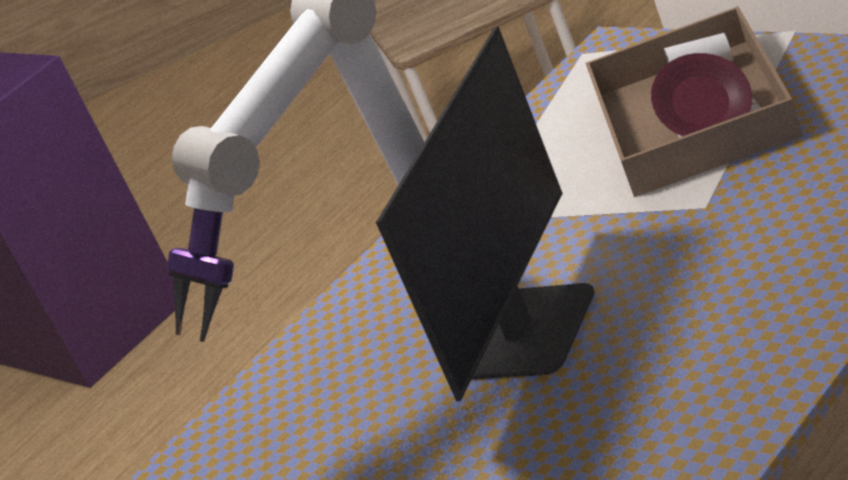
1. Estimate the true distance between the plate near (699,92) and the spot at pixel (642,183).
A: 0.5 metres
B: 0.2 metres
B
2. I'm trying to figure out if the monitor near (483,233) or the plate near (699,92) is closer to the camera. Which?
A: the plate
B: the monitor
B
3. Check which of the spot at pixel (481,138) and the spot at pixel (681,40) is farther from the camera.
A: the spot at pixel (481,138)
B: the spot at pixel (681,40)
B
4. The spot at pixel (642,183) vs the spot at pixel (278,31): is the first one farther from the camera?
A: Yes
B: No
B
